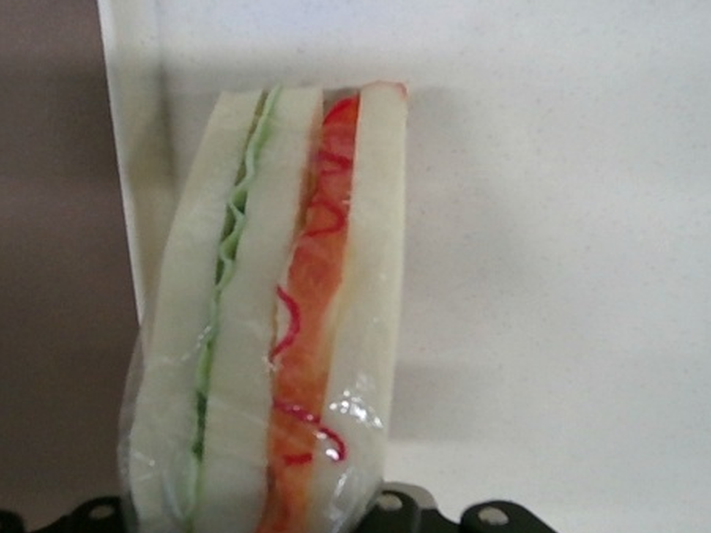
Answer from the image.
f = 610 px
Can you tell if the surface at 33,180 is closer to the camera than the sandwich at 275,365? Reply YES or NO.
NO
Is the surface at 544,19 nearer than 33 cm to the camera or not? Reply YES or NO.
YES
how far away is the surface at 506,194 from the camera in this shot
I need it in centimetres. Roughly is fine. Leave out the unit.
17
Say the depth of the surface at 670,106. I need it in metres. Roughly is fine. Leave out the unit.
0.16
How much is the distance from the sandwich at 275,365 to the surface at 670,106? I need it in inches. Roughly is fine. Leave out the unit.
5
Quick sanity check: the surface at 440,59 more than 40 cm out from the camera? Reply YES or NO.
NO
